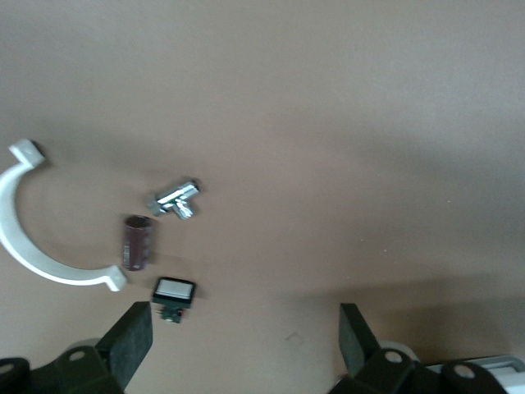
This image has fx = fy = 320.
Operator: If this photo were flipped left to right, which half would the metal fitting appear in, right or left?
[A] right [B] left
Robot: A
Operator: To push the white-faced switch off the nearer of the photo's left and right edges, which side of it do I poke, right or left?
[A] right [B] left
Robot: A
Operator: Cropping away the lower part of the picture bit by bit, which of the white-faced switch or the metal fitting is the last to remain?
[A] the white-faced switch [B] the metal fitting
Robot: B
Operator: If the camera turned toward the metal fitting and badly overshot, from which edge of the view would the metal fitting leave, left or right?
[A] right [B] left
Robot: A
